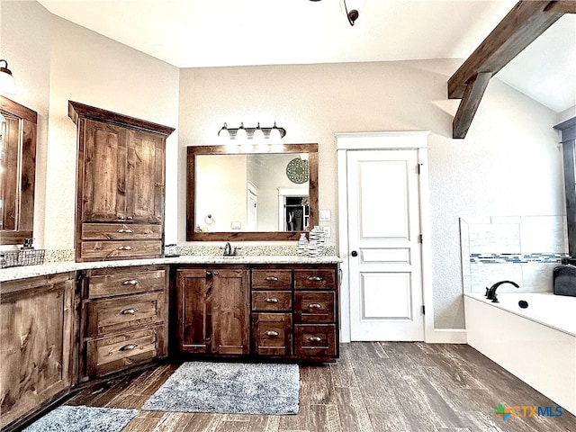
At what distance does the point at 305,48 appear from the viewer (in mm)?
3311

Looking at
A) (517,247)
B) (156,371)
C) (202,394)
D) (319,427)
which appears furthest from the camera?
(517,247)

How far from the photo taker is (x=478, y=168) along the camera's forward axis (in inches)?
137

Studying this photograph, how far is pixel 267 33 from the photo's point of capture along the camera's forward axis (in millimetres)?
3061

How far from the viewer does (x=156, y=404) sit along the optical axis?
216 centimetres

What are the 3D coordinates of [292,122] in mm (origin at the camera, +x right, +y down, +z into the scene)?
(43, -997, 3578)

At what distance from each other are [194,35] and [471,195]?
10.3 ft

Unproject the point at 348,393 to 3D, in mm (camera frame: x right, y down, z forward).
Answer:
(420, 1229, 2311)

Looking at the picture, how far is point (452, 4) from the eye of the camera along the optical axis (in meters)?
2.69

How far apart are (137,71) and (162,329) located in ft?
8.18

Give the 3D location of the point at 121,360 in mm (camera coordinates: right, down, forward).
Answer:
(-1278, 1112, 2572)

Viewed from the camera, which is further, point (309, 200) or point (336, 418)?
point (309, 200)

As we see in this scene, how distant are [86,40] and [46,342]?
8.40 ft

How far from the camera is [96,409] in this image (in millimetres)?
2104

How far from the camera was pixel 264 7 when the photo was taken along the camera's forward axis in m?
2.69

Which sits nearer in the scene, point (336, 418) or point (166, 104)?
point (336, 418)

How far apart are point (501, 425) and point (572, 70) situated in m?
3.03

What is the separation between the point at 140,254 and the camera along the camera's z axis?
2914mm

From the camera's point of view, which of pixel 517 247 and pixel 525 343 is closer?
pixel 525 343

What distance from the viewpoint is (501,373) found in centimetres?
260

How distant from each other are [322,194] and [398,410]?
6.78 ft

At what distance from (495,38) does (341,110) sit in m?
1.44

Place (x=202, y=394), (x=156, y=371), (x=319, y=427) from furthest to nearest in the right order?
(x=156, y=371)
(x=202, y=394)
(x=319, y=427)
